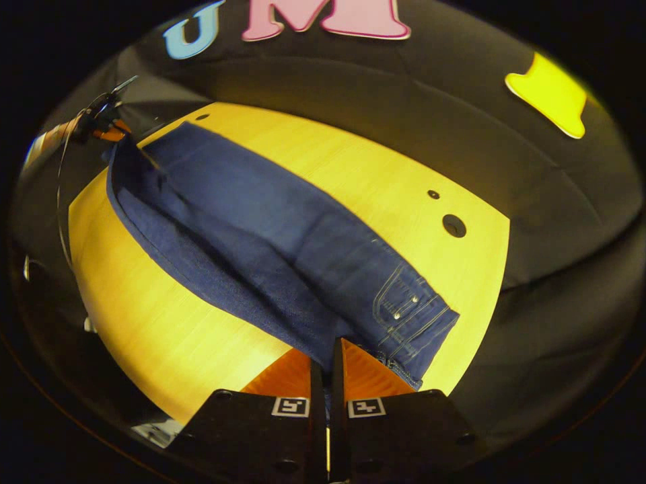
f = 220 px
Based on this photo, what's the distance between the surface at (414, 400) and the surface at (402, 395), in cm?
Between the surface at (414, 400) and the surface at (402, 395), the distance is 0.6 centimeters.
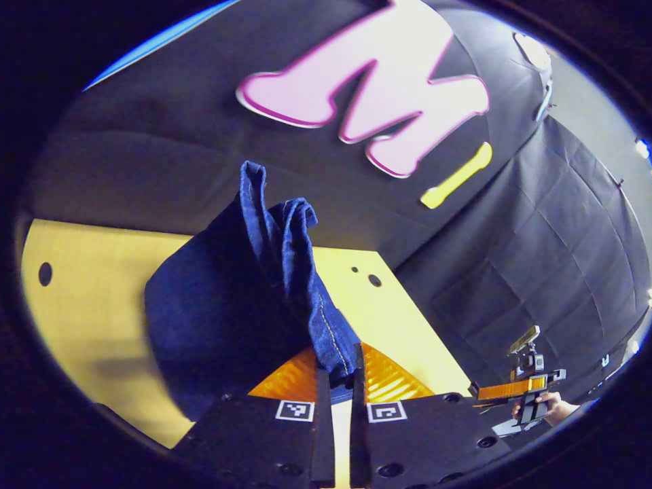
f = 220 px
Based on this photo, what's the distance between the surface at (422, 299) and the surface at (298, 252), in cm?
Between the surface at (422, 299) and the surface at (298, 252), the distance is 101.2 centimeters.
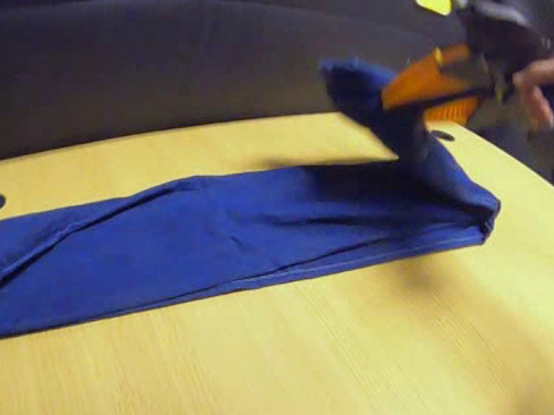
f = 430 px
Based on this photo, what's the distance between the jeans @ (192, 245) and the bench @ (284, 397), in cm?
Between the jeans @ (192, 245) and the bench @ (284, 397), the distance is 19.6 centimeters.
